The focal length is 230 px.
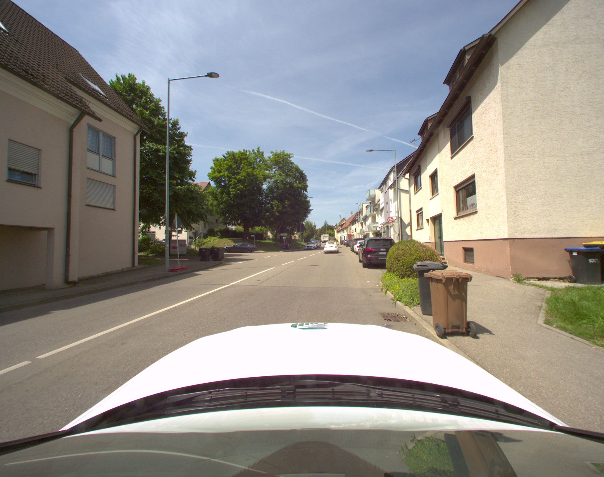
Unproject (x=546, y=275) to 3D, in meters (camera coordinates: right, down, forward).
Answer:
(6.75, 1.06, 6.36)

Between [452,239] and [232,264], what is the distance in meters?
13.3

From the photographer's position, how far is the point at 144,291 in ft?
23.7

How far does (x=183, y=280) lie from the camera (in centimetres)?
919

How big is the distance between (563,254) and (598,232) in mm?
1071

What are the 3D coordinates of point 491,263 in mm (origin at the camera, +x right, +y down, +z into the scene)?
(6065, 856, 7409)

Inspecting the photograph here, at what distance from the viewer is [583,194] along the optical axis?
6.31 meters

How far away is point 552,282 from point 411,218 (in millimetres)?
12895

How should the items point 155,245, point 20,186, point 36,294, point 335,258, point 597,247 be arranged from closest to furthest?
1. point 597,247
2. point 36,294
3. point 20,186
4. point 335,258
5. point 155,245

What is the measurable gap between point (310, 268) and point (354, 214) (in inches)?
2696

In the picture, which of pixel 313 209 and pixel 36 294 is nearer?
pixel 36 294

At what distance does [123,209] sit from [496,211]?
17521 millimetres

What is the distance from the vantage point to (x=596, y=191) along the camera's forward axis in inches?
247

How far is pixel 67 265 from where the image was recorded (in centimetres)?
873

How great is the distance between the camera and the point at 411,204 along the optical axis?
60.6 feet

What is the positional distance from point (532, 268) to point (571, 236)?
135 cm

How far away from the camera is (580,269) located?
5.82 metres

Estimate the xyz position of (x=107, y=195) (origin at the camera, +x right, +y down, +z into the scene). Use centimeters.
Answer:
(-1072, -220, 1216)

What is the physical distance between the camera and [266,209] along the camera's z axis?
37.7 m

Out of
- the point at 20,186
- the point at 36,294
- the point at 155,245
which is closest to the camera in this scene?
the point at 36,294

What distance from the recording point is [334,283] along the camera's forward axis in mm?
8069
